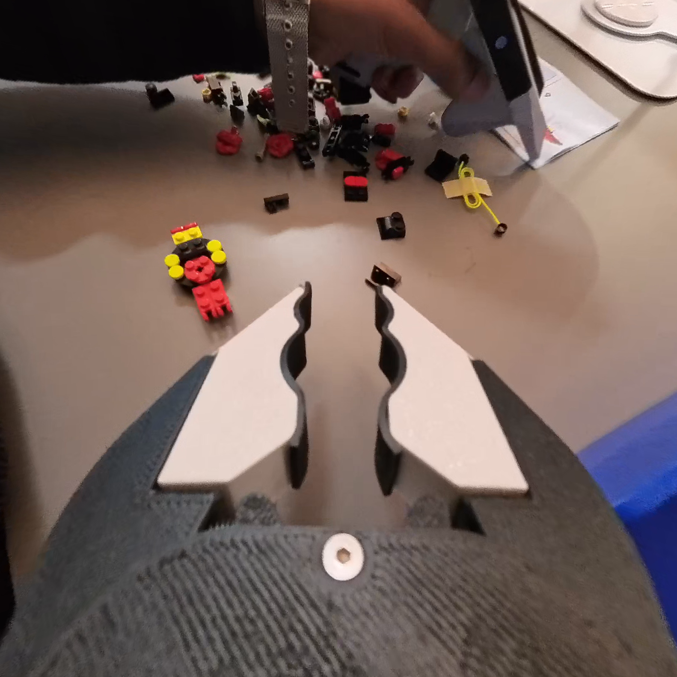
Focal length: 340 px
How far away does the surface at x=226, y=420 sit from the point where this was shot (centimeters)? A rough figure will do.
8 cm from the camera.

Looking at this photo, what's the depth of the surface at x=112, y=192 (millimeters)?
I'd estimate 222 mm.

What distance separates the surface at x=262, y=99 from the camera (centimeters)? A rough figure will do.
Maybe 26 cm.

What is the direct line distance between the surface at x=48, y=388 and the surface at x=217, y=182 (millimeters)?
Around 155 mm.

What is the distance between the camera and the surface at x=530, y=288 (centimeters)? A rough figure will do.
It's 21 cm away.

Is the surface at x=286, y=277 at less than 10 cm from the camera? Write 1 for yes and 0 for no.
0

